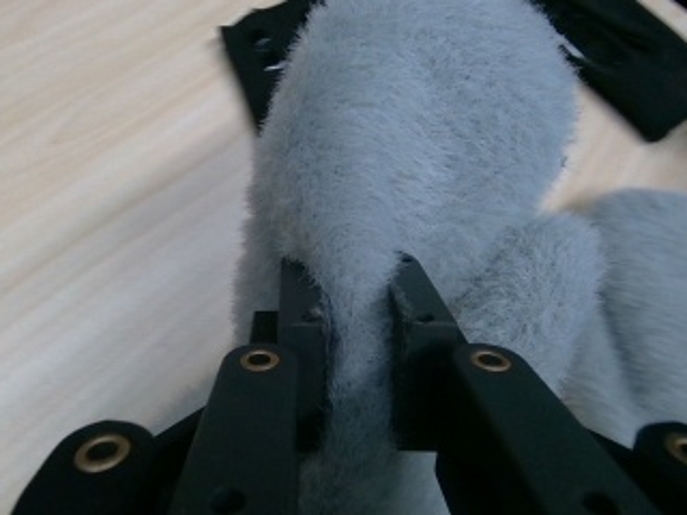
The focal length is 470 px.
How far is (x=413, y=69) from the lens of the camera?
10.0 centimetres

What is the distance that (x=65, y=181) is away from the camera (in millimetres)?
207

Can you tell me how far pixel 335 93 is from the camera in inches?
3.77

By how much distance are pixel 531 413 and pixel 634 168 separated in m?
0.29

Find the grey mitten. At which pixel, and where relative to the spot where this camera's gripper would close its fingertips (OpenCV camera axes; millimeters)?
(419, 162), offset (16, -27, -15)

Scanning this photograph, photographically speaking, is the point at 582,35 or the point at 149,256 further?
the point at 582,35

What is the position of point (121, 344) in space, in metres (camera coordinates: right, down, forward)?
(-0.093, 0.036, 0.187)

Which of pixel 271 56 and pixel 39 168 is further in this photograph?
pixel 271 56

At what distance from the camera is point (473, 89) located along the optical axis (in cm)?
10.4

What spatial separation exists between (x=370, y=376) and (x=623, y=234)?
0.20 m

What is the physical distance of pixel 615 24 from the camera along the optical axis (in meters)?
0.31

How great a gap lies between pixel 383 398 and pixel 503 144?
0.06m

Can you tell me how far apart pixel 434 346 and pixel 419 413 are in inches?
0.50

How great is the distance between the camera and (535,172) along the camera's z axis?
0.373ft

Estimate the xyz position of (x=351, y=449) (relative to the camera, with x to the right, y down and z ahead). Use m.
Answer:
(0.001, 0.035, 0.084)

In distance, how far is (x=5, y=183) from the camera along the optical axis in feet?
0.66

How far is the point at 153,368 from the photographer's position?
0.19 metres

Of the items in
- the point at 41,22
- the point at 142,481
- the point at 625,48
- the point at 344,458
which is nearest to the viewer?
the point at 142,481
